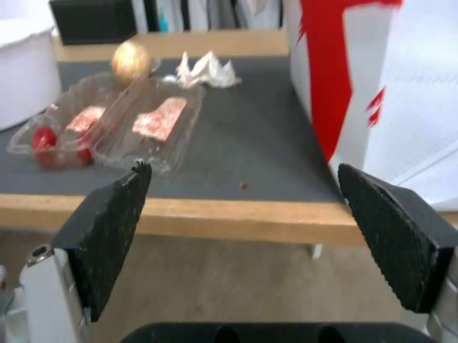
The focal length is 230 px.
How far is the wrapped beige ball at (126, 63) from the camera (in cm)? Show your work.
Physical size: about 7.6 cm
Edge pixels: (112, 70), (148, 53)
Size in pixels = sqrt((148 - 112)^2 + (70 - 53)^2) = 40 px
Depth = focal length * physical size / size in pixels = 230 * 7.6 / 40 = 43.7 cm
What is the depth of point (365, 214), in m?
0.106
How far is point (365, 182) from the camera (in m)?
0.105
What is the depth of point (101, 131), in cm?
33.2
